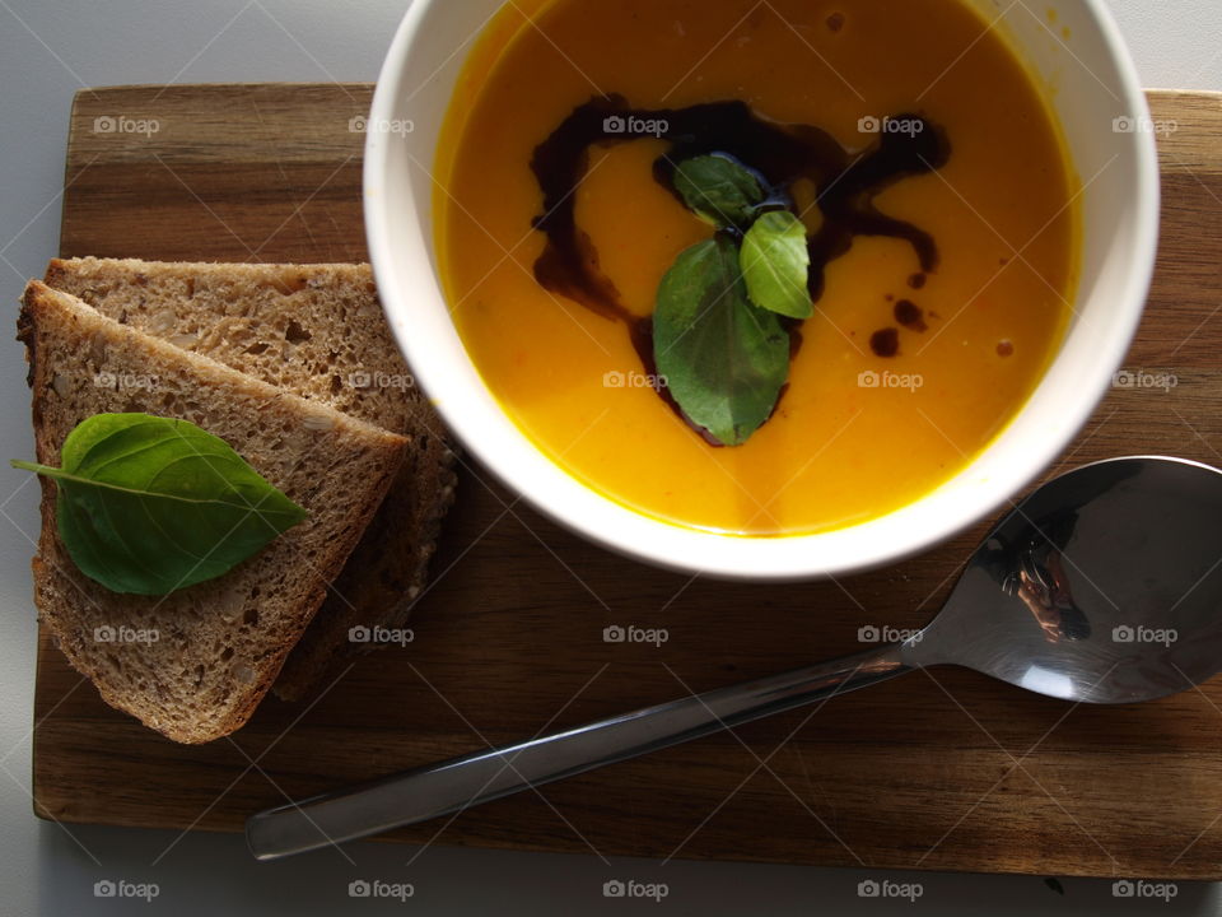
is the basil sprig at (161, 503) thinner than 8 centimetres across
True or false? true
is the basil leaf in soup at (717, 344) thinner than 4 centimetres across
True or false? true
